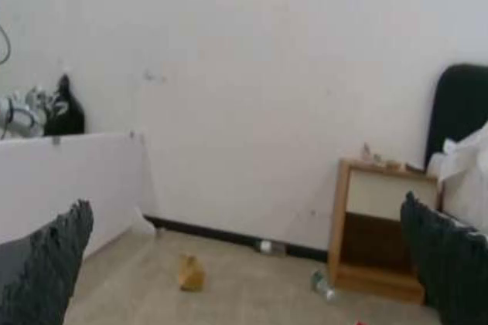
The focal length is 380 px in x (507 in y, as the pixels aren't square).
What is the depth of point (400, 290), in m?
1.68
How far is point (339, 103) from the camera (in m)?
1.92
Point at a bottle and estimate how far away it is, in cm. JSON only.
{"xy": [320, 286], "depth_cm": 162.9}
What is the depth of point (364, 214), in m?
1.72
